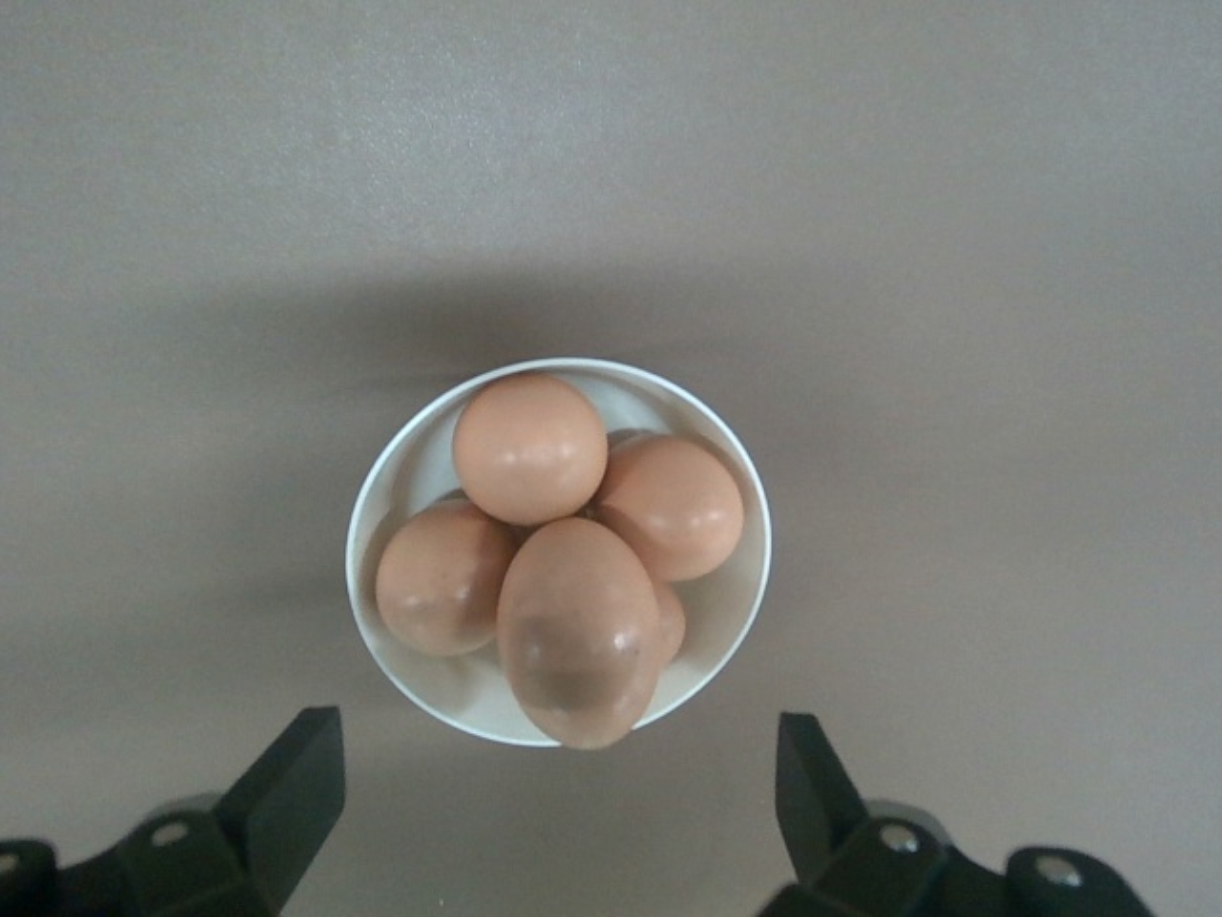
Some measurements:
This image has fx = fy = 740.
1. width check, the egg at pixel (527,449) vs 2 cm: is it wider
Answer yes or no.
Yes.
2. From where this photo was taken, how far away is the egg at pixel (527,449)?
About 0.188 m.
